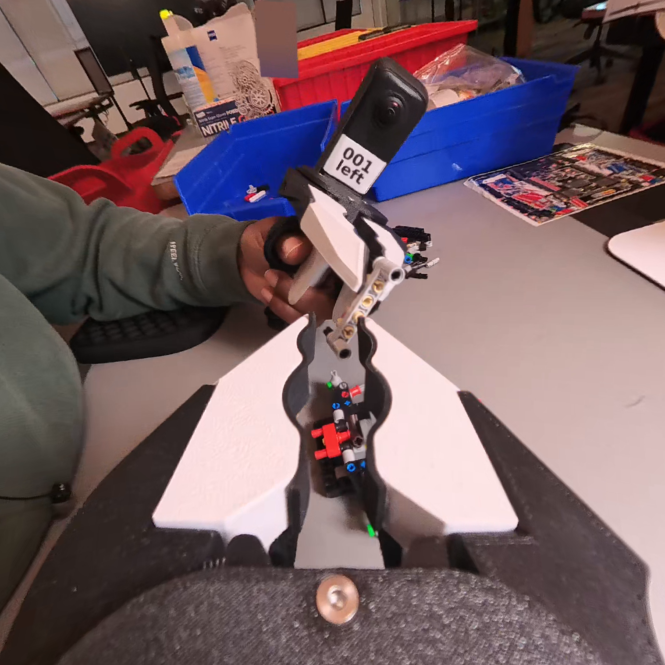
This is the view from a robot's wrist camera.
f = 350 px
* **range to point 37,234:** 13.4 inches
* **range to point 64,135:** 44.6 inches
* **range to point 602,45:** 116.6 inches
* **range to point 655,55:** 70.8 inches
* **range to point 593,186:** 17.3 inches
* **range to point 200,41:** 41.3 inches
